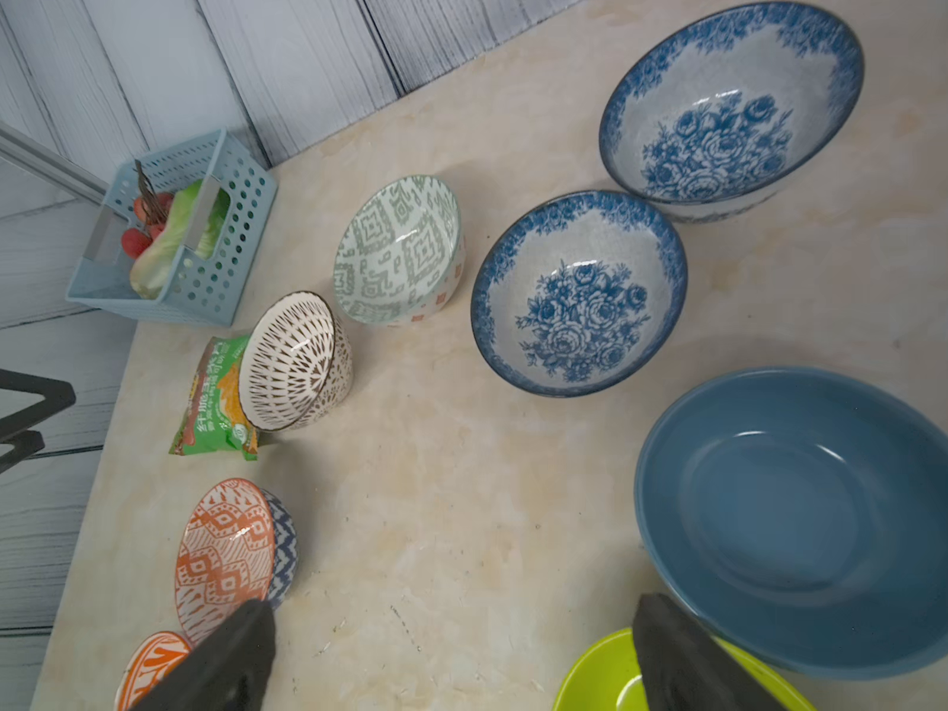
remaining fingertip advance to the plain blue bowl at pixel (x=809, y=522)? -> 7.7 centimetres
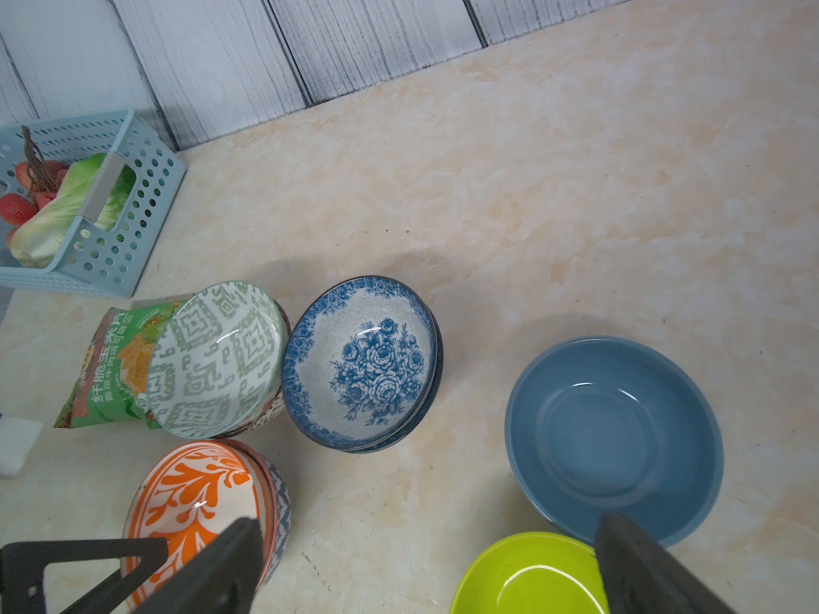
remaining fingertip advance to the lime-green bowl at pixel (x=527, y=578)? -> 6.4 centimetres
